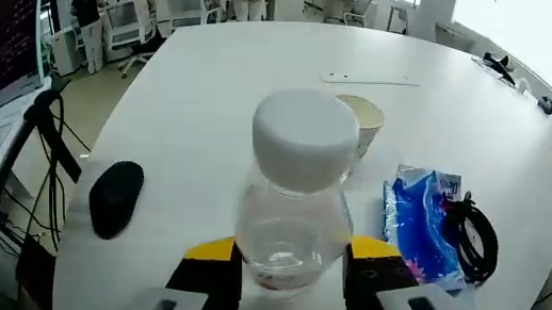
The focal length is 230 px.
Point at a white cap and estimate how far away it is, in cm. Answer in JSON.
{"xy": [305, 131], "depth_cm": 5.8}
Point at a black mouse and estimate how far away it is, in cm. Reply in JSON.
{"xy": [113, 194], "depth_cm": 19.0}
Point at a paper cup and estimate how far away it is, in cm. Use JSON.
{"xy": [369, 115], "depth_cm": 24.8}
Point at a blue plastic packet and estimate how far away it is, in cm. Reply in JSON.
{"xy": [419, 190], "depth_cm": 21.9}
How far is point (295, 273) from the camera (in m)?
0.086
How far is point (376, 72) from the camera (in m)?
0.543
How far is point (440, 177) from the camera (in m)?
0.243
